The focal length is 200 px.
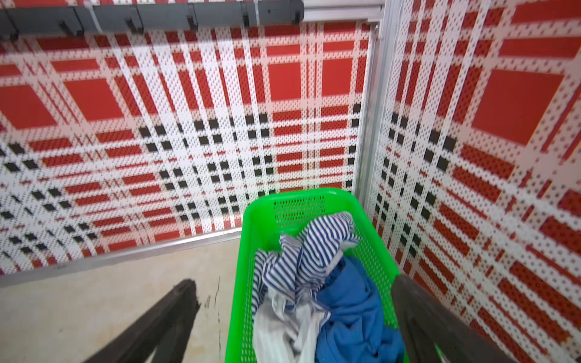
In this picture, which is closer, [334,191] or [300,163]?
[334,191]

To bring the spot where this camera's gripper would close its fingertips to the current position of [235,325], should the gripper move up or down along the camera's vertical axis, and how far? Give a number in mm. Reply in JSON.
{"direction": "down", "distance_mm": 134}

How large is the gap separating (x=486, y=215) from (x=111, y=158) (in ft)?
2.245

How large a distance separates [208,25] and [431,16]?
354mm

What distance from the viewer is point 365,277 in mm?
346

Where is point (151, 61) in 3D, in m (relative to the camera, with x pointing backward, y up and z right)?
(-0.368, 0.196, -0.258)

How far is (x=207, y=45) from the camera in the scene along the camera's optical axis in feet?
1.217

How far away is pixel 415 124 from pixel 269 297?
381mm

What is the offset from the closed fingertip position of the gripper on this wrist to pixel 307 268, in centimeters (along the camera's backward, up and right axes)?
(-26.0, -9.9, 2.4)

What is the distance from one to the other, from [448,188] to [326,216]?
0.205 metres

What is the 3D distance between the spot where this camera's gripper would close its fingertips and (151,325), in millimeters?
54

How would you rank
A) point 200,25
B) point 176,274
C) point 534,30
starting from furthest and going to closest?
1. point 176,274
2. point 200,25
3. point 534,30

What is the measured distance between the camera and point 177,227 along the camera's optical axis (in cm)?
57.2

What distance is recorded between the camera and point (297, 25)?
0.378m

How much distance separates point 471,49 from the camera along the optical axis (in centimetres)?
26.3

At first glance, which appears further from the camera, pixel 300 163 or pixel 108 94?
pixel 300 163

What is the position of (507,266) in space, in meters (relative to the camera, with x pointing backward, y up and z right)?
(-0.261, -0.108, 0.275)

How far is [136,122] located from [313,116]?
1.229ft

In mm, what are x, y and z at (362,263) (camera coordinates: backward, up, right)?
(-383, -151, 129)

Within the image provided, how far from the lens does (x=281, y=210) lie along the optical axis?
1.664 ft

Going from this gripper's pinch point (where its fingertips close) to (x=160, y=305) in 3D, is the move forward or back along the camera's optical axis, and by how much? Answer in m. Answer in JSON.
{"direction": "back", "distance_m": 0.020}

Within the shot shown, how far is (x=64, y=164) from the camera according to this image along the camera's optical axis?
1.401 feet

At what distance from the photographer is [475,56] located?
0.260m

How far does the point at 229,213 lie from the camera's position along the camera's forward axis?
58.3cm

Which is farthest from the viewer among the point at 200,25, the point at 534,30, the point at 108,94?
the point at 108,94

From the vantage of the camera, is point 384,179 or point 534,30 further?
point 384,179
